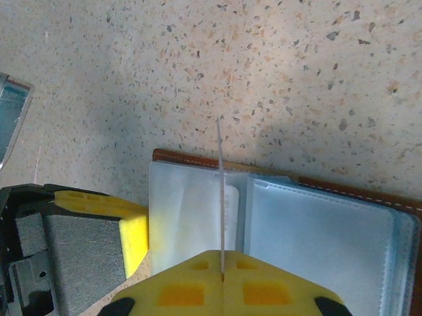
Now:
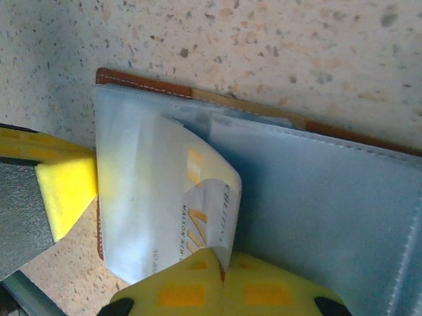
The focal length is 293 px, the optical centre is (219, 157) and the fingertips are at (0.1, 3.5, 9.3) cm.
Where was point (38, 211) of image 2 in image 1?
[117, 254]
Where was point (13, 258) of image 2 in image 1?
[99, 290]
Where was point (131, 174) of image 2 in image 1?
[175, 226]
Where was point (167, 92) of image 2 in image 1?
[206, 165]
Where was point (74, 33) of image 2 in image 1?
[137, 124]
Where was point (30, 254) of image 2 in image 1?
[110, 287]
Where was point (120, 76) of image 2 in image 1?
[172, 154]
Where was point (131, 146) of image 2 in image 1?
[176, 205]
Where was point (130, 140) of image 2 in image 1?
[175, 201]
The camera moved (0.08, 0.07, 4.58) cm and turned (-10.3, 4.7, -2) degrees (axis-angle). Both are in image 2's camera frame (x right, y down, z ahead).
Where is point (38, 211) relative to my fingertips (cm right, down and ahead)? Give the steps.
In image 1: (117, 254)
Lens distortion: small
Corrected for the turn = (117, 254) rotated by (10.3, -4.7, 2) degrees = (92, 196)
Shift in x = 92 - 38 = 54 px
Pixels from centre = 92 - 219 = -127 px
Depth = (focal length * move right - pixels from centre * move ahead) / shift = (293 * 0.08 - (-127) * 4.58) / 54 = (23.44 - (-581.66)) / 54 = 605.1 / 54 = 11.2 cm
Right of the camera = (x - centre x) * depth / focal length = (38 - 219) * 11.2 / 293 = -6.9 cm
Down from the camera = (y - centre y) * depth / focal length = (211 - 157) * 11.2 / 293 = 2.1 cm
Offset = (right, down, depth) - fingertips = (-6.9, 2.1, 11.2) - (0.1, 3.5, 9.3) = (-7.0, -1.4, 1.9) cm
Between the fingers? no
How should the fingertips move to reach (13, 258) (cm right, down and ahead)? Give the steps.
In image 1: (99, 290)
Lens distortion: small
Corrected for the turn = (99, 290) rotated by (10.3, -4.7, 2) degrees = (75, 230)
Shift in x = 75 - 13 = 62 px
Pixels from centre = 75 - 219 = -144 px
Depth = (focal length * move right - pixels from centre * move ahead) / shift = (293 * 0.08 - (-144) * 4.58) / 62 = (23.44 - (-659.52)) / 62 = 682.96 / 62 = 11.0 cm
Right of the camera = (x - centre x) * depth / focal length = (13 - 219) * 11.0 / 293 = -7.7 cm
Down from the camera = (y - centre y) * depth / focal length = (258 - 157) * 11.0 / 293 = 3.8 cm
Offset = (right, down, depth) - fingertips = (-7.7, 3.8, 11.0) - (0.1, 3.5, 9.3) = (-7.8, 0.3, 1.7) cm
Between the fingers? no
